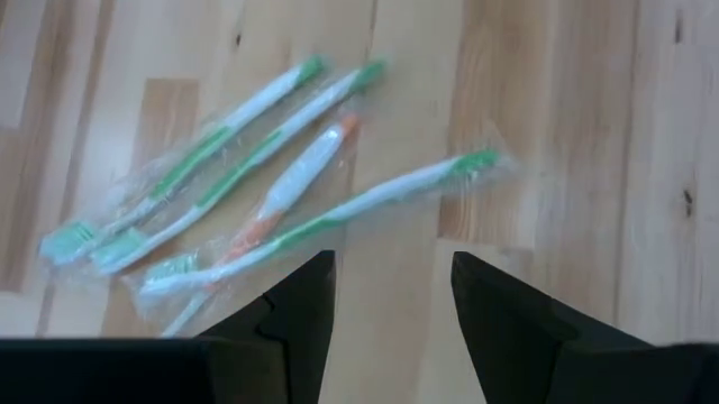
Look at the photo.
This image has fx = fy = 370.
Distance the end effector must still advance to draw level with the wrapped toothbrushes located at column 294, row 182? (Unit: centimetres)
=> 7.8 centimetres
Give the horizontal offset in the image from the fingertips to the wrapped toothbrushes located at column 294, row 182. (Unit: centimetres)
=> left: 4.3 centimetres
